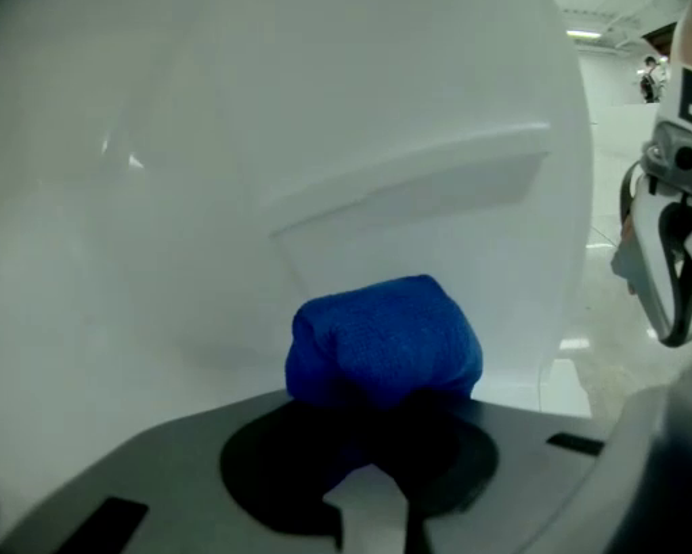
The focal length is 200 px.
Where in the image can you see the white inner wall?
(183, 138)

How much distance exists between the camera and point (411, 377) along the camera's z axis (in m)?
0.071

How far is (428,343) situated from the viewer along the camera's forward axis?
0.253ft

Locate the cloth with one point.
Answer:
[383,342]

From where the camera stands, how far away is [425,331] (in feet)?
0.259

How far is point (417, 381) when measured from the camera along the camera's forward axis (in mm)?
73
